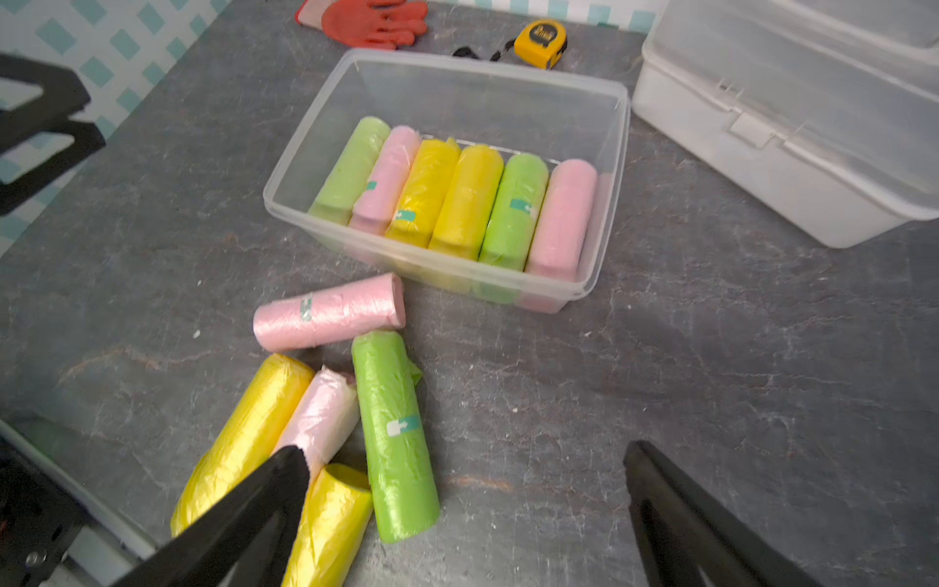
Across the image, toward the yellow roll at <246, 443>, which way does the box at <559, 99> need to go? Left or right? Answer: Left
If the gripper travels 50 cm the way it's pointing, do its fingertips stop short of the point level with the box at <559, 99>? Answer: No
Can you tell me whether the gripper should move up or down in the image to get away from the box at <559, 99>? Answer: Down
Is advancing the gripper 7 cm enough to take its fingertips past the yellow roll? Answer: No
